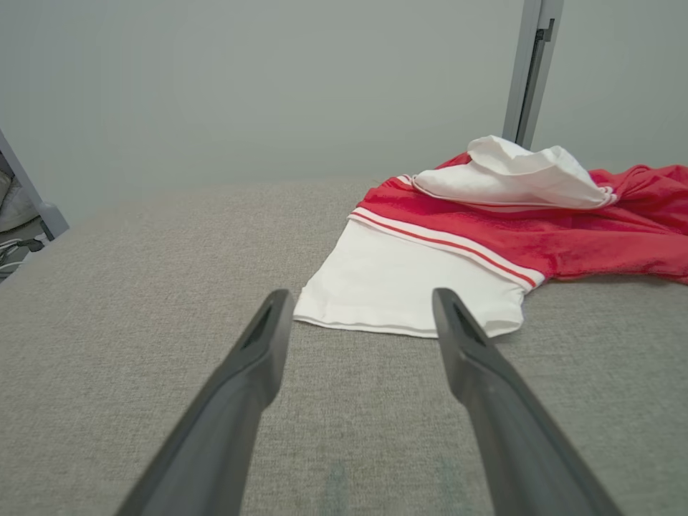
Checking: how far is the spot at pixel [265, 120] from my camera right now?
65.7 cm.
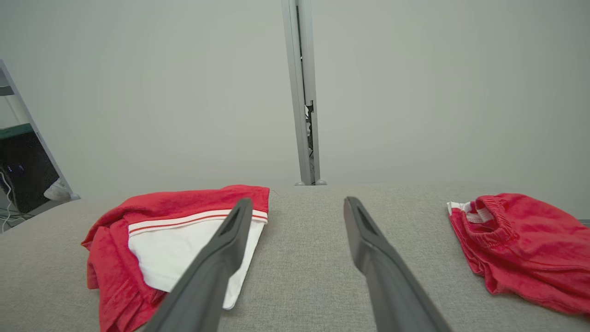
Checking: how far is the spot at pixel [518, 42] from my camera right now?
53.8 cm.
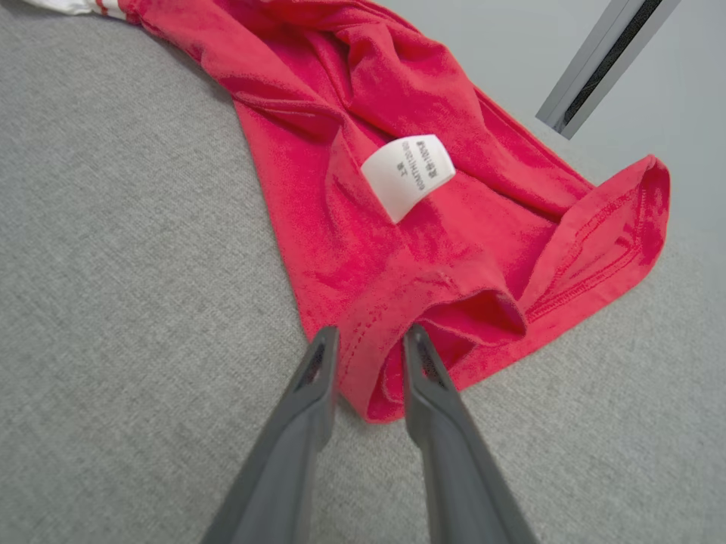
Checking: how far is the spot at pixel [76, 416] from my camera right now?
10.2 cm.
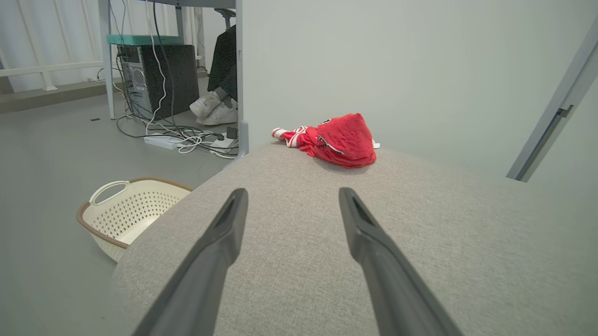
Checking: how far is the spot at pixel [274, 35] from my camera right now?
77.8 cm.
